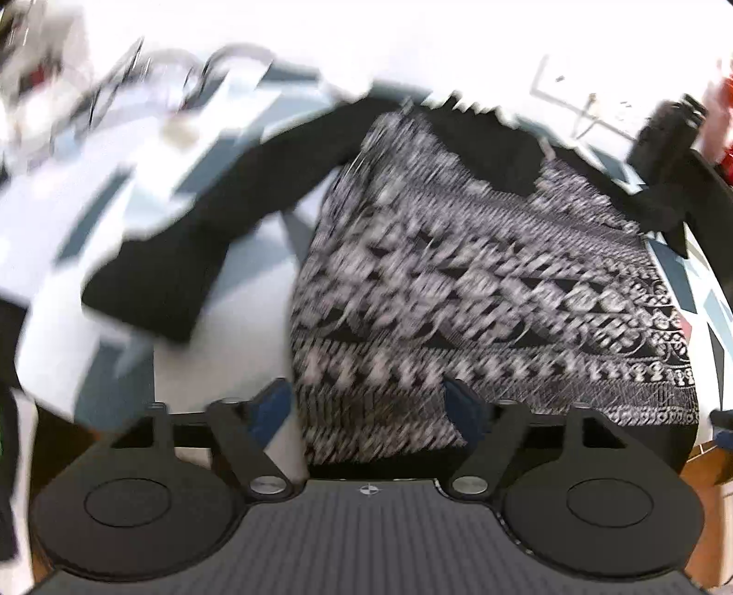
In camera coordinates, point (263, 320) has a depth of 23 cm.
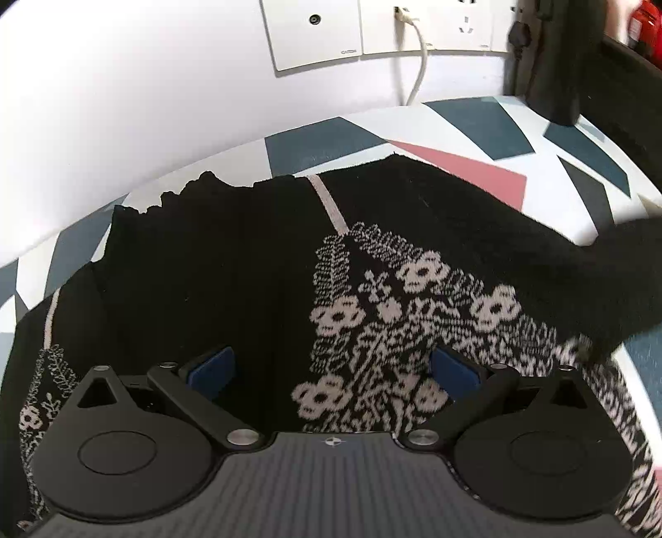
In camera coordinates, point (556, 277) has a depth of 13 cm.
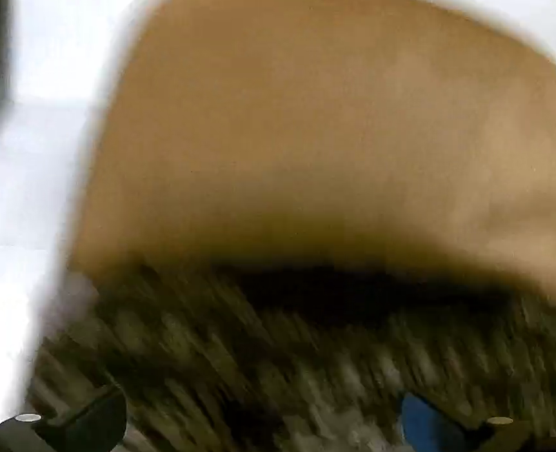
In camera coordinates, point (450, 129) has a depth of 38 cm.
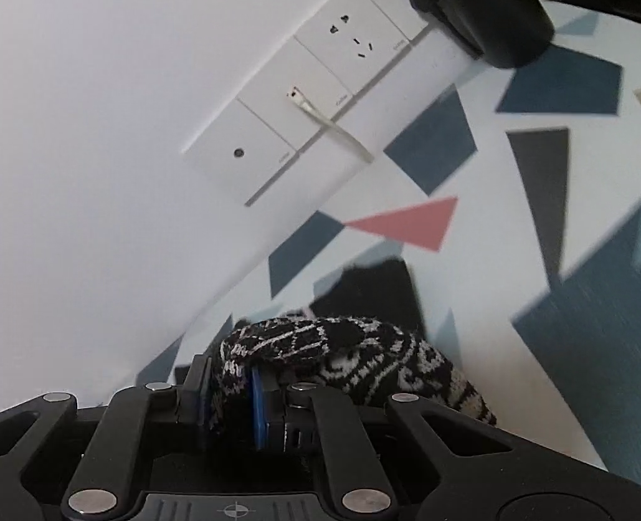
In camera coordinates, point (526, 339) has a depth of 26 cm.
